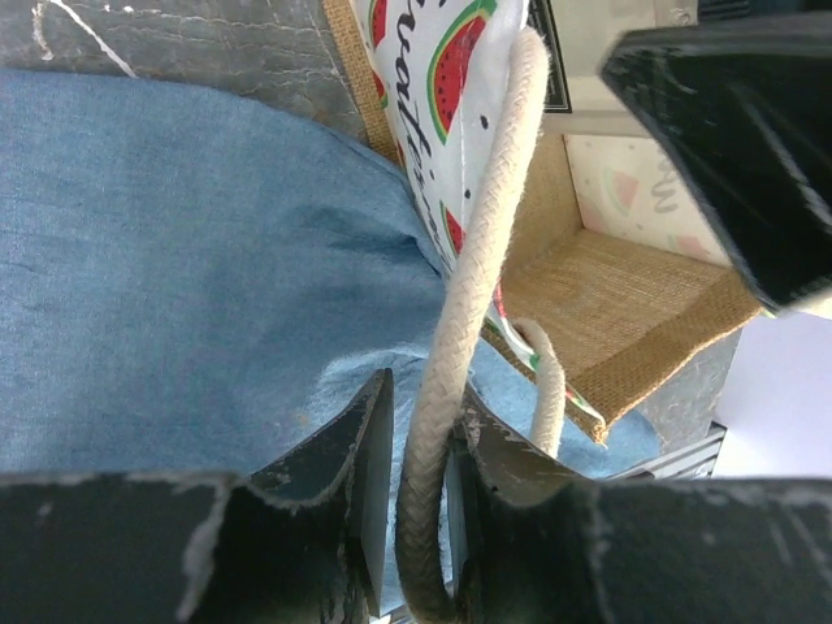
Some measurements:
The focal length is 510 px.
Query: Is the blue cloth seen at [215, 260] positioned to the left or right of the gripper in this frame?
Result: left
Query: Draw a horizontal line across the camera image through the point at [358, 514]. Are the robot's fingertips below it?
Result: no
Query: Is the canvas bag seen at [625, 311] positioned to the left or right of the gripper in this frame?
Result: right
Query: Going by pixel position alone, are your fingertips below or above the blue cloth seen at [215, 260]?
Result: below
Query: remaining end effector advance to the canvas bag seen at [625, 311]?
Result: around 9.1 cm
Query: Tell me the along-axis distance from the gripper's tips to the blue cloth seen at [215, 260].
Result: around 8.9 cm
